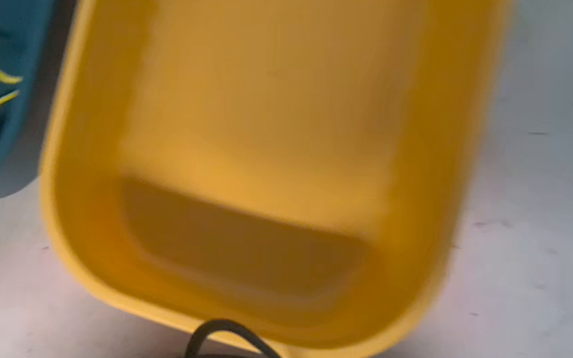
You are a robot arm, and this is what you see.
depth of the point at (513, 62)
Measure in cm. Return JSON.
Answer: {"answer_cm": 27.3}
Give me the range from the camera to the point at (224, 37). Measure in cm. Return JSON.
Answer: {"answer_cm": 25.7}
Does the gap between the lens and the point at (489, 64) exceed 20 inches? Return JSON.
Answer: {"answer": false}
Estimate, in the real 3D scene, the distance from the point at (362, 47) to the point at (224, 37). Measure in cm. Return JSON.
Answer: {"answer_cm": 7.2}
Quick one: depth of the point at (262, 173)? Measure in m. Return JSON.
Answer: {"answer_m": 0.248}
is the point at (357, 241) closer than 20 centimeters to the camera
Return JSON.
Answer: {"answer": false}
